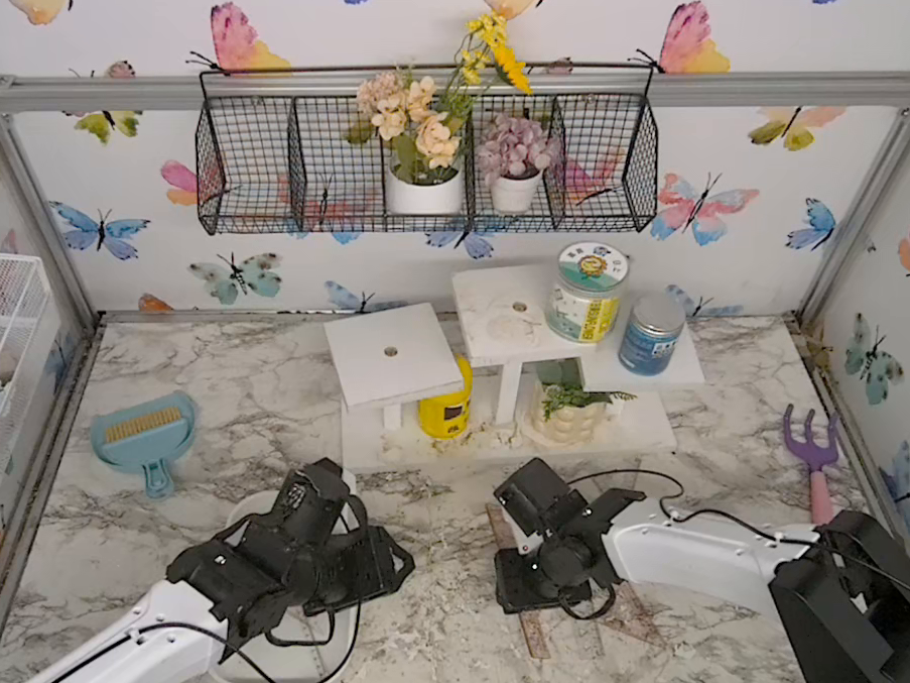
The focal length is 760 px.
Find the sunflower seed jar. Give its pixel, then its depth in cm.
(585, 309), 84.6 cm
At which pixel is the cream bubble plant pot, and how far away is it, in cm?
(569, 415), 100.2 cm
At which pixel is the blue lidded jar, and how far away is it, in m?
(654, 323), 0.894 m
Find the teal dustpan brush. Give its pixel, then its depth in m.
(145, 435), 1.071 m
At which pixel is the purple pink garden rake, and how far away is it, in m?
(805, 446), 1.081 m
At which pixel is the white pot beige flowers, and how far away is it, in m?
(416, 185), 0.923 m
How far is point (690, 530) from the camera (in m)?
0.60
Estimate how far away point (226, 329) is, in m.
1.23
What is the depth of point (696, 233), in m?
1.16
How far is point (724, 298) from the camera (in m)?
1.24
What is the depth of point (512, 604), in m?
0.82
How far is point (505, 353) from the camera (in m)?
0.89
